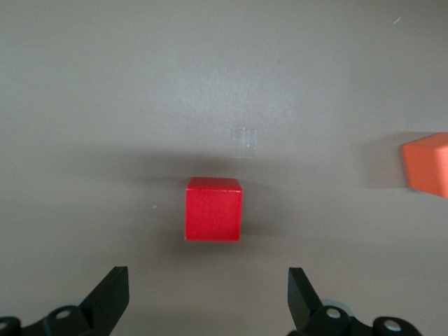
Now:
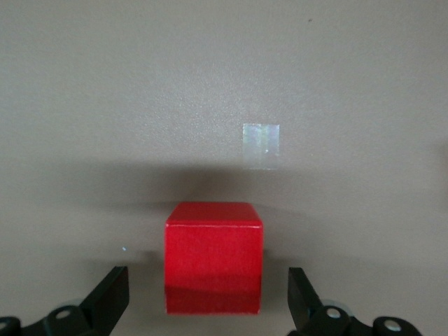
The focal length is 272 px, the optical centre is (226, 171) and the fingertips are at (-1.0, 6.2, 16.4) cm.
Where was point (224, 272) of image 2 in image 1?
[219, 217]
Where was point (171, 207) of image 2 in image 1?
[186, 180]
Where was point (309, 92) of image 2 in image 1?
[277, 108]
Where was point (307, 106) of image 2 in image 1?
[276, 117]
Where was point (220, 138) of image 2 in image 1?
[218, 136]
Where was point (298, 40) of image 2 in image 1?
[270, 73]
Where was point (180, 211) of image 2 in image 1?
[194, 181]
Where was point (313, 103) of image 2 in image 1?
[280, 115]
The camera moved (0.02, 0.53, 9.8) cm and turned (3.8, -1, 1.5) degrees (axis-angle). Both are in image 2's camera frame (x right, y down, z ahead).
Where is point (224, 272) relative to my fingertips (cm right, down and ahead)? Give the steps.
In image 1: (219, 217)
Lens distortion: small
Without the rotation = (219, 217) rotated by (-3.8, 1, -1.5) degrees = (225, 236)
Disparity in y = 236 - 272 = -36 px
Pixels from centre = 236 - 171 = 65 px
Depth = (focal length * move down - pixels from centre * move ahead) / disparity = (272 * 0.53 - 65 * 9.8) / (-36) = (144.16 - 637) / (-36) = -492.84 / (-36) = 13.7 cm
Right of the camera = (x - centre x) * depth / focal length = (224 - 226) * 13.7 / 272 = -0.1 cm
Down from the camera = (y - centre y) * depth / focal length = (272 - 171) * 13.7 / 272 = 5.1 cm
From the fingertips = (right, down, depth) - fingertips = (-0.1, 5.1, 13.7) - (-1.0, 6.2, 16.4) = (0.9, -1.1, -2.7) cm
Between the fingers? maybe
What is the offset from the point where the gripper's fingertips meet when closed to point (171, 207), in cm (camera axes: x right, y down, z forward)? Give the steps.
In image 1: (186, 180)
Lens distortion: small
Without the rotation = (186, 180) rotated by (-3.8, 1, -1.5) degrees = (191, 199)
Disparity in x = 191 - 171 = 20 px
Pixels from centre = 191 - 226 = -35 px
Depth = (focal length * move right - pixels from centre * move ahead) / disparity = (272 * 0.02 - (-35) * 9.8) / 20 = (5.44 - (-343)) / 20 = 348.44 / 20 = 17.4 cm
Right of the camera = (x - centre x) * depth / focal length = (171 - 226) * 17.4 / 272 = -3.5 cm
Down from the camera = (y - centre y) * depth / focal length = (207 - 171) * 17.4 / 272 = 2.3 cm
From the fingertips = (right, down, depth) - fingertips = (-3.5, 2.3, 17.4) - (-1.0, 6.2, 16.4) = (-2.5, -3.9, 1.0) cm
Between the fingers? no
